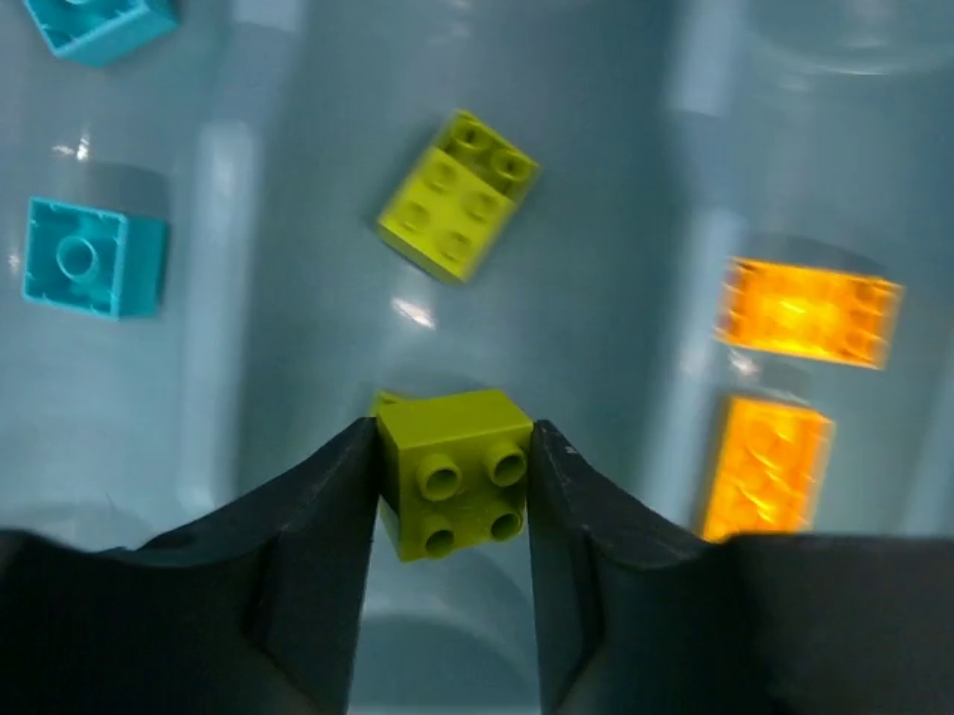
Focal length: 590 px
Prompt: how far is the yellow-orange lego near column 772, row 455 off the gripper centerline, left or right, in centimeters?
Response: Right 11.9 centimeters

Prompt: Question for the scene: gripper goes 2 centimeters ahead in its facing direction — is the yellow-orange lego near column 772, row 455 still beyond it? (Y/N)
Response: Y

